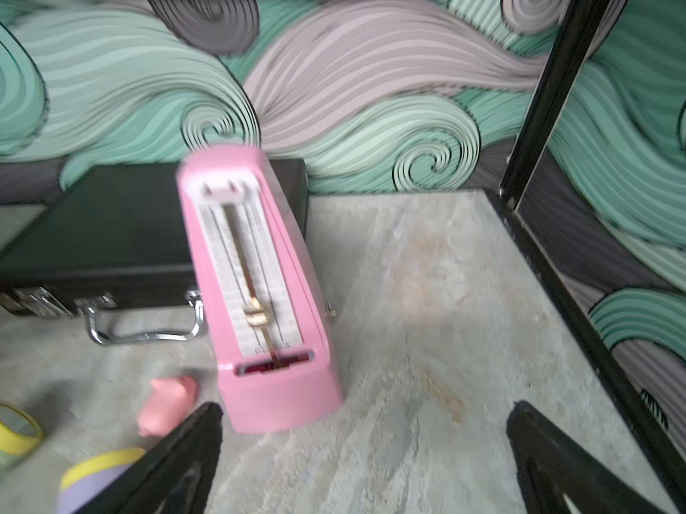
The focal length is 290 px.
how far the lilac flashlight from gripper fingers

0.215 m

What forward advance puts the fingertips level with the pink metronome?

0.093 m

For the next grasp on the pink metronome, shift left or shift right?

left

